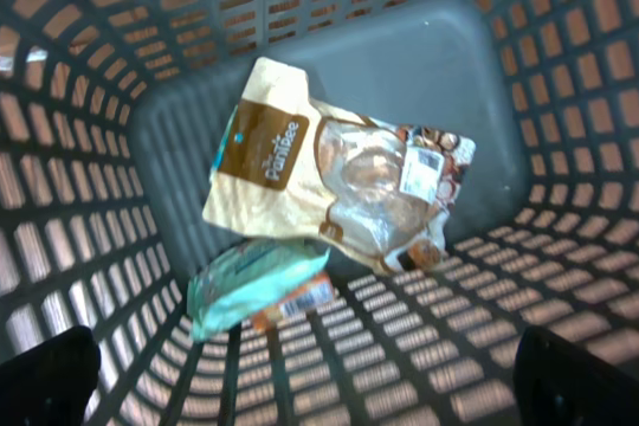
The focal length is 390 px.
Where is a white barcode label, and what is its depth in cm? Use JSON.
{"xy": [423, 163], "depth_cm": 35.4}
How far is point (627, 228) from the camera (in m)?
0.271
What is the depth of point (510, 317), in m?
0.243
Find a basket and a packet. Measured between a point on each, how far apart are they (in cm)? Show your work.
Basket: pixel (73, 94), depth ≈ 25.5 cm
Packet: pixel (328, 175), depth ≈ 34.2 cm
Gap across the image ≈ 18.5 cm
Depth gap = 34.2 − 25.5 = 8.7 cm
Straight-line distance = √(gap across the image² + depth gap²) = √(18.5² + 8.7²) = 20.4 cm
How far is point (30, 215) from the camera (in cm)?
18.4
